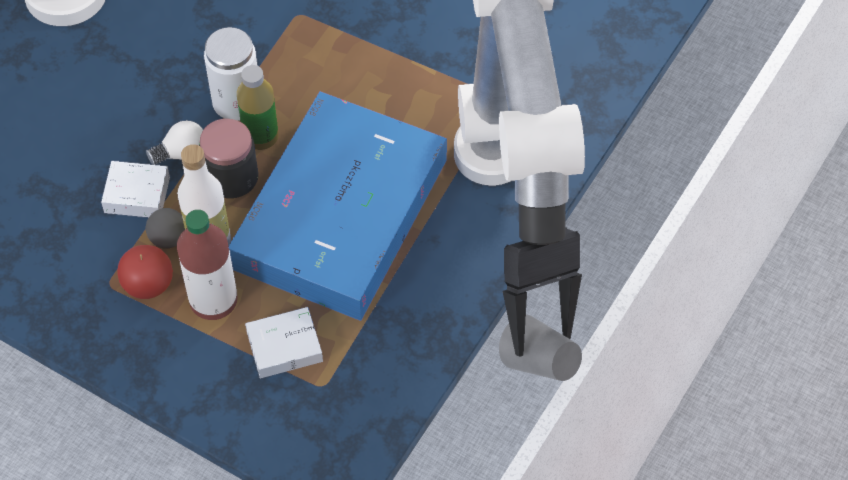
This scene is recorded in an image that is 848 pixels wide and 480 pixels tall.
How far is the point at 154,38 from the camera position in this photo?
2832mm

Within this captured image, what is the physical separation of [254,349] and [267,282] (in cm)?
11.9

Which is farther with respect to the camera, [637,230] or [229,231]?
[637,230]

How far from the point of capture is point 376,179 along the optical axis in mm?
2629

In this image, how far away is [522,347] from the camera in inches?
89.02

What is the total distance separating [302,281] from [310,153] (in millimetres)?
203

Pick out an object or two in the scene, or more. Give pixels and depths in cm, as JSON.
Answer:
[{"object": "bulb", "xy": [175, 142], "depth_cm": 267.6}, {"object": "ball", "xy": [164, 227], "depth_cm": 259.6}]

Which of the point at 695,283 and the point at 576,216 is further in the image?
the point at 576,216

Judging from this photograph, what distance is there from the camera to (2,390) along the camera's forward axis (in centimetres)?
331.2

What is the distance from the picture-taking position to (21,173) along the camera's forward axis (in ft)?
8.881

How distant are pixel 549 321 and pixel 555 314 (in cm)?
1.8

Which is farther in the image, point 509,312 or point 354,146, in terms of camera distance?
point 354,146

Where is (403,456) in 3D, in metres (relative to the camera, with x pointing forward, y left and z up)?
(2.479, 0.027, -0.286)

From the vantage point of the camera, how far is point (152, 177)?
2.666 meters

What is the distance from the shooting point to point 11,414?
328.7 cm

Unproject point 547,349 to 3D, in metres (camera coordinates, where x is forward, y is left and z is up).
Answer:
(2.253, -0.148, -0.131)

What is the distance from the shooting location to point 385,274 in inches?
102.91

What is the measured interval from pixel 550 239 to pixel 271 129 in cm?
62.4
